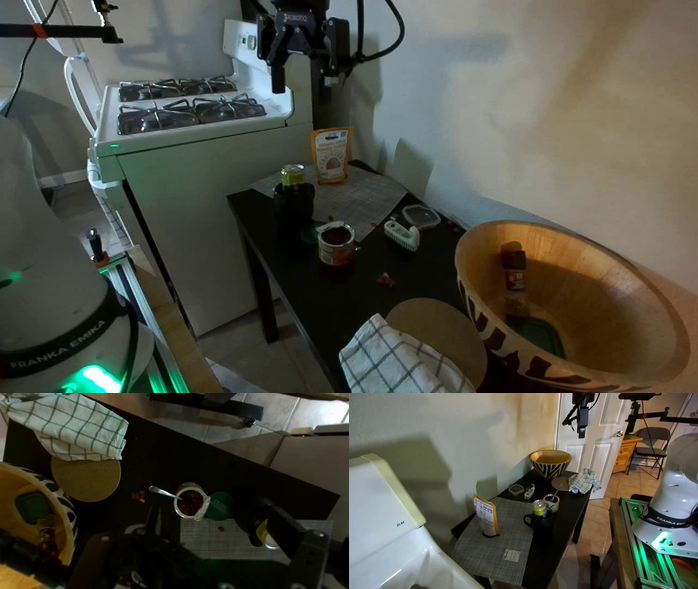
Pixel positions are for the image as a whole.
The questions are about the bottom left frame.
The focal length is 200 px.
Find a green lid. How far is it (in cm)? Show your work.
Position in the image: (219, 506)
Endpoints: (217, 520), (225, 492)
Apparent size = sqrt((225 - 217)^2 + (520 - 492)^2) = 29 px
Actual size: about 8.6 cm
Depth = focal length * actual size / apparent size = 200 * 8.6 / 29 = 59.3 cm
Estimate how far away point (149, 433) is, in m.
0.52
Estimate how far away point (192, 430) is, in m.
1.21
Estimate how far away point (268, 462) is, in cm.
126.9
